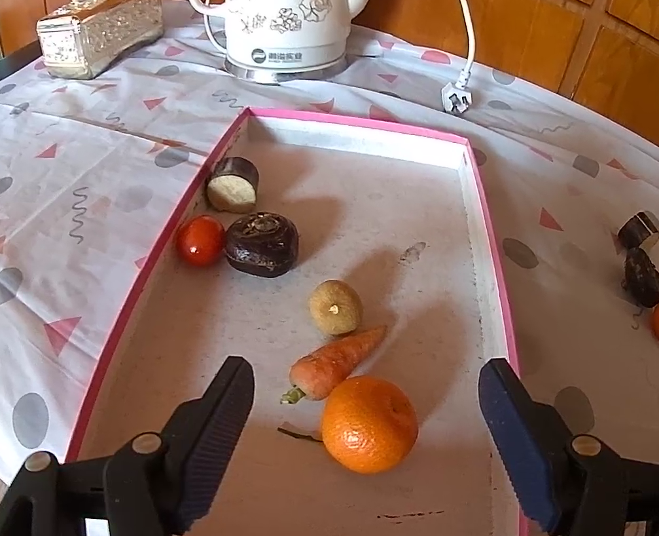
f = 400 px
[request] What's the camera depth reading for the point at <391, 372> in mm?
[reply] 196 millimeters
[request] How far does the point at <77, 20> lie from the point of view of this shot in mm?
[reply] 363 millimeters
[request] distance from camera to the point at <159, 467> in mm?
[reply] 68 millimeters
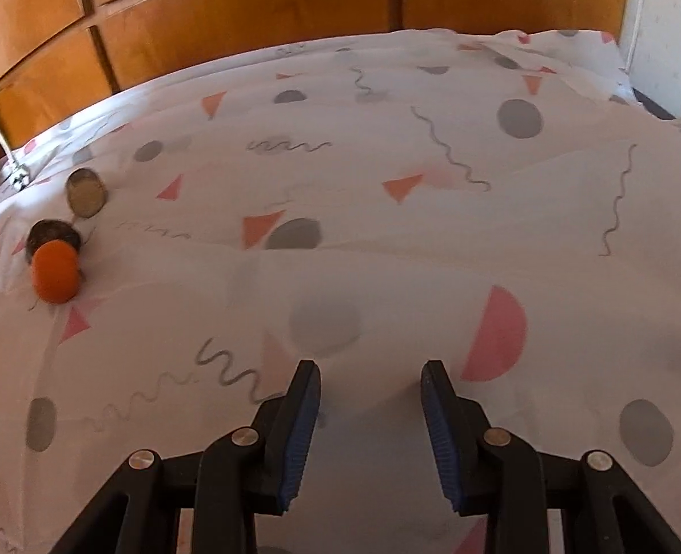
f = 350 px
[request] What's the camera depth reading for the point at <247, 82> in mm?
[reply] 339 millimeters
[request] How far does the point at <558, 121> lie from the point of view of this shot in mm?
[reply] 181 millimeters
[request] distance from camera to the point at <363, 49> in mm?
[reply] 348 millimeters
